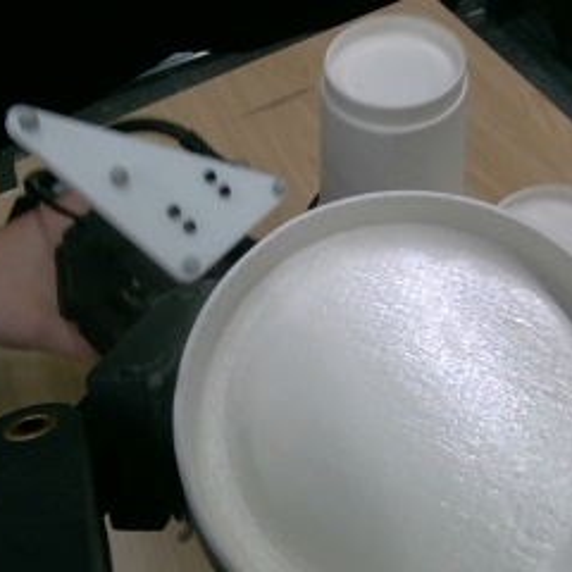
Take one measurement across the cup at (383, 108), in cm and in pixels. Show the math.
Real size ≈ 6.2 cm
Opposite edges: (322, 108), (465, 108)
Size in the image = 465 − 322 = 143 px
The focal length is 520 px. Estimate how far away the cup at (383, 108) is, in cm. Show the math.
Depth = focal length × real size / size in the image = 520 × 6.2 / 143 = 22.5 cm
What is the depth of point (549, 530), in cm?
6.6
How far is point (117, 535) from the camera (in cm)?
36.4
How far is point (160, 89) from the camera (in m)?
1.315
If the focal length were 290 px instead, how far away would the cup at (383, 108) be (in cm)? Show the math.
Depth = focal length × real size / size in the image = 290 × 6.2 / 143 = 12.6 cm
